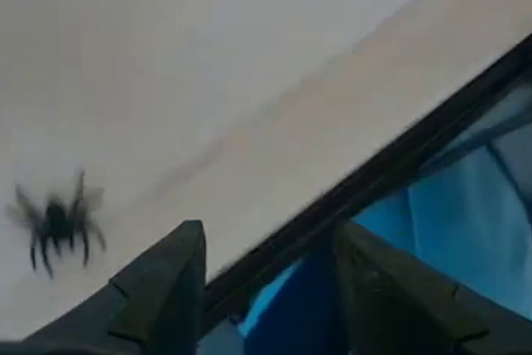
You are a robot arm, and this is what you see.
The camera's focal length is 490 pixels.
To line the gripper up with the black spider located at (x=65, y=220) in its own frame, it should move 6.9 centimeters to the left and 2.3 centimeters down.
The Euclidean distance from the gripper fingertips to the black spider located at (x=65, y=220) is 9.3 centimeters.
